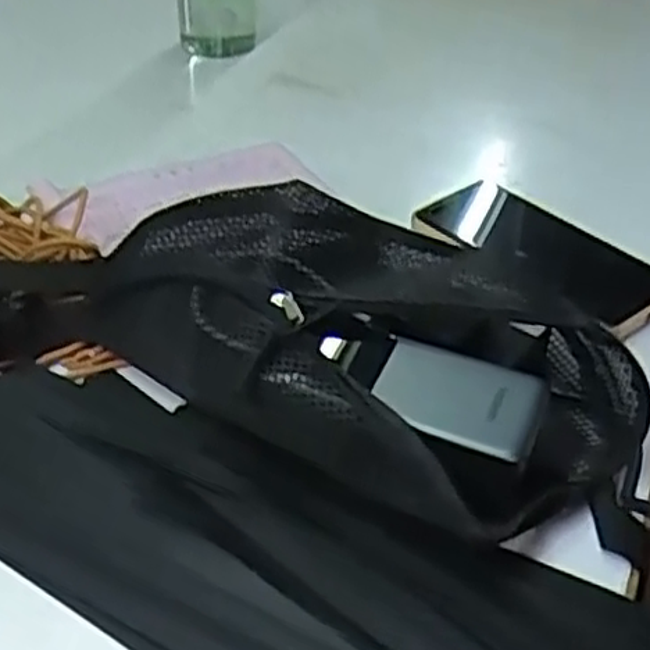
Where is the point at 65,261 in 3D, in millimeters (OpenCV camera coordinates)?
(-149, -36, 506)

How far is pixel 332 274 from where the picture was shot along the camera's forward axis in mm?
507

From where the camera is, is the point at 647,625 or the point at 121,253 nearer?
the point at 647,625

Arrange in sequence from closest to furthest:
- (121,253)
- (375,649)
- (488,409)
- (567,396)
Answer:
1. (375,649)
2. (488,409)
3. (567,396)
4. (121,253)

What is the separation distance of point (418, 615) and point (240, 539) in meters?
0.083

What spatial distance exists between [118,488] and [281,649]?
108 mm

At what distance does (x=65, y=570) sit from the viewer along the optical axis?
0.377 metres

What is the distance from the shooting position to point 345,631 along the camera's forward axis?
13.86 inches

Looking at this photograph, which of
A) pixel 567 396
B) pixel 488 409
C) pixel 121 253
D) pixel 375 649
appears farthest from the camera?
pixel 121 253

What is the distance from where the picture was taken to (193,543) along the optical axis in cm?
37.8

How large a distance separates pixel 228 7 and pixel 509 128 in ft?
2.272

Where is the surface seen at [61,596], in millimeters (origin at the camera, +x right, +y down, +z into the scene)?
(-111, 115, 368)

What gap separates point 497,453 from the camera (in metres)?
0.379

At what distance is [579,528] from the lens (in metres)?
0.401

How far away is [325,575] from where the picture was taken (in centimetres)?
37.5

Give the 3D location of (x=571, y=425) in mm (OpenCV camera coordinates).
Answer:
(124, 51, 453)

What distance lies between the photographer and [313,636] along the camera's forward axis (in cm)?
34.9

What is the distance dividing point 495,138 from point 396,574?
3.779 feet

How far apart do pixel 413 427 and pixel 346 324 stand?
2.80 inches

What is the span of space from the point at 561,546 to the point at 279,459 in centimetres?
13.4

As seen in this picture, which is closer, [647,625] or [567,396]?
[647,625]

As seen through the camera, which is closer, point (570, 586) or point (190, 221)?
point (570, 586)

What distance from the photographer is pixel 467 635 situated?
35.2 centimetres
